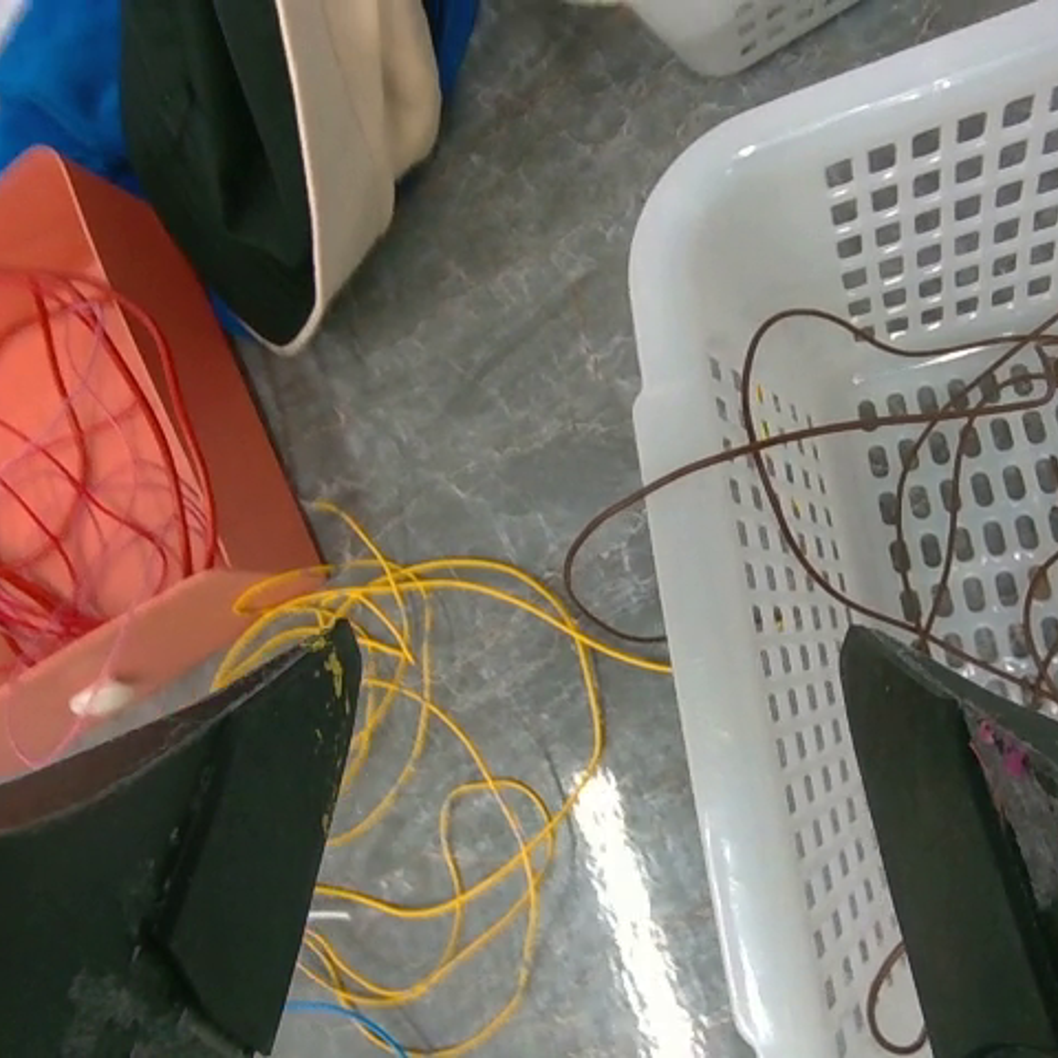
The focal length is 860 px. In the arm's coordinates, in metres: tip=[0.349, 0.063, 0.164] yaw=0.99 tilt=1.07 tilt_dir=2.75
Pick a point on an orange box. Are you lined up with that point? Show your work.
Orange box: at (49, 219)
Going straight down, the gripper lands at: (667, 658)
Gap right in the image: about -0.277 m
Gap up in the image: about 0.188 m
Image right, in the arm's axes = (cos(yaw), sin(yaw)) = (cos(0.99), sin(0.99)) = (0.549, 0.836)
Image up, in the arm's axes = (-sin(yaw), cos(yaw)) = (-0.836, 0.549)
Move = gap right * image right + gap up * image up = -0.277 * (0.549, 0.836) + 0.188 * (-0.836, 0.549) = (-0.309, -0.128) m
Goal = tip + move = (0.349, 0.063) + (-0.309, -0.128) = (0.040, -0.065) m
Distance to move = sqrt((-0.309)^2 + (-0.128)^2) = 0.334 m
Lined up (within 0.02 m)? 0.334 >= 0.02, so no
